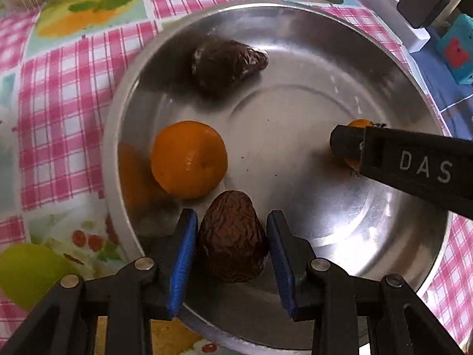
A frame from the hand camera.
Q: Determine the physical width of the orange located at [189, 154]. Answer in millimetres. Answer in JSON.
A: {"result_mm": 38}
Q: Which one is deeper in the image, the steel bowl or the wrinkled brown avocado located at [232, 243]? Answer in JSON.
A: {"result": "steel bowl"}
